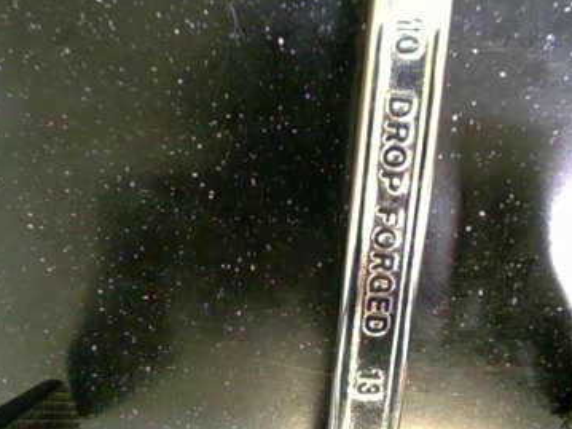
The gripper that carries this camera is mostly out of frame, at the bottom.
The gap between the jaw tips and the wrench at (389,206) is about 42 mm.
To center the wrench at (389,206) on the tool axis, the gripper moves 12 mm right and 40 mm up.
